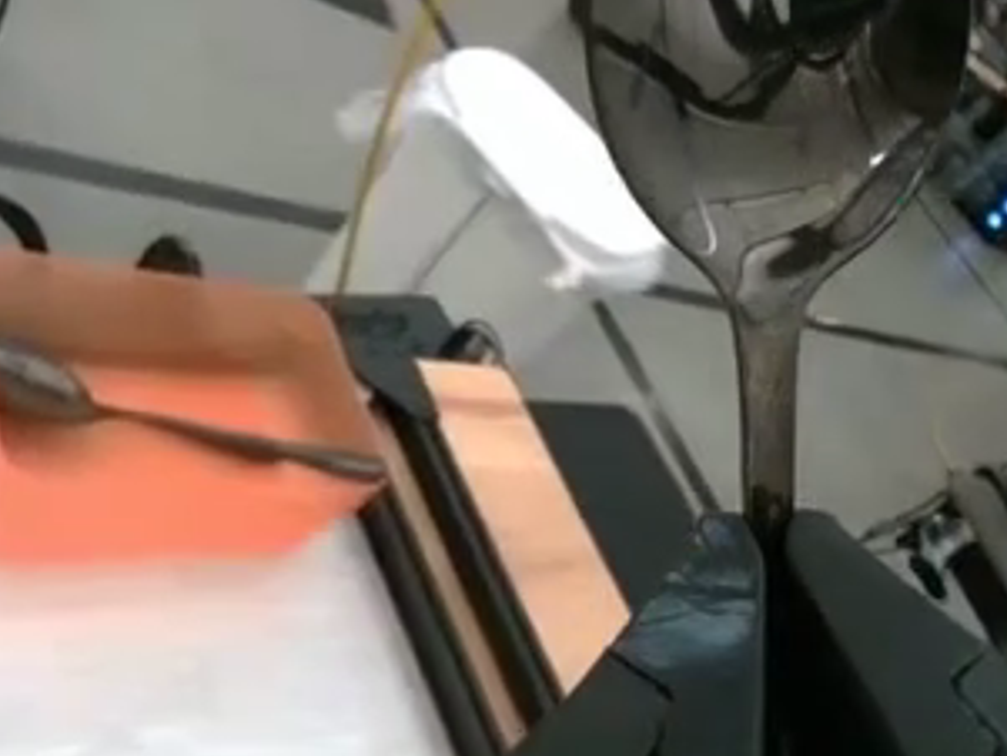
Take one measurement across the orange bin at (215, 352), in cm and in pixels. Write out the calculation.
Physical size ~ 13.8 cm
Edges: (155, 275), (155, 556)
Size in the image = 556 - 275 = 281 px
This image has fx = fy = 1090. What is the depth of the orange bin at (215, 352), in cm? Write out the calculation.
Distance from the camera = focal length * physical size / size in the image = 1090 * 13.8 / 281 = 53.5 cm
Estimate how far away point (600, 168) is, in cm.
182.4
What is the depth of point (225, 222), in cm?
204.3
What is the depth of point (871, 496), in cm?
304.6
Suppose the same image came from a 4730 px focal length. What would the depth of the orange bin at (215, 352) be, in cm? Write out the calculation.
Distance from the camera = focal length * physical size / size in the image = 4730 * 13.8 / 281 = 232.3 cm
